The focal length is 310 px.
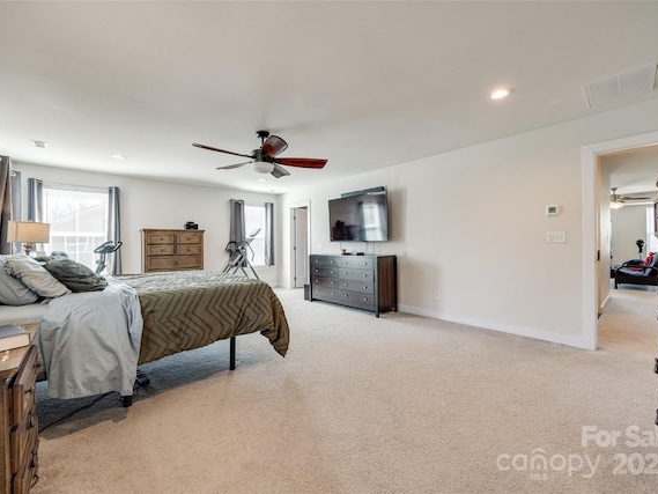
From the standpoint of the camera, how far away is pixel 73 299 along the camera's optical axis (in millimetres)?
1969

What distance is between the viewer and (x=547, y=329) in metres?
3.43

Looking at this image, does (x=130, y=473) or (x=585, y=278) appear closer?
(x=130, y=473)

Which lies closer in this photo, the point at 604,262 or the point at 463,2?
the point at 463,2

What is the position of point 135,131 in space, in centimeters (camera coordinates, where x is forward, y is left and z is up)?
(344, 215, 129)

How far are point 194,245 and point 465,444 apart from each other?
18.7 feet

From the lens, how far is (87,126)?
3306mm

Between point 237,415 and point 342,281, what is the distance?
3414 mm

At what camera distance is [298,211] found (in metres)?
7.72

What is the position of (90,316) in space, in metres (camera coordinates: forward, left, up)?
(1.93, 1.49, -0.43)

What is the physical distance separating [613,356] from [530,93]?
2587mm

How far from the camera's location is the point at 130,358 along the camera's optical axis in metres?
2.04

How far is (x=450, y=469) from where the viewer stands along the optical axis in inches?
59.9

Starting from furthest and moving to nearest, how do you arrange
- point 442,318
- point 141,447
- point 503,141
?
1. point 442,318
2. point 503,141
3. point 141,447

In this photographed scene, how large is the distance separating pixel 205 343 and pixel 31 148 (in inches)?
154

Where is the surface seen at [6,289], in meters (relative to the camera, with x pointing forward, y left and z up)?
(1.85, 1.92, -0.26)

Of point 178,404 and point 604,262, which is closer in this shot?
point 178,404

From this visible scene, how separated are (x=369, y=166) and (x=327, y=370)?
11.3 ft

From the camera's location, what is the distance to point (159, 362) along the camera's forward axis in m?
2.99

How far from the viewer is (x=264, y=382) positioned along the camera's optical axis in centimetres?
251

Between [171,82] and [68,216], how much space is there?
4.35 m

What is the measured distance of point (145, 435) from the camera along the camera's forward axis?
183cm

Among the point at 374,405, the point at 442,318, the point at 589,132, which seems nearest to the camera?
the point at 374,405
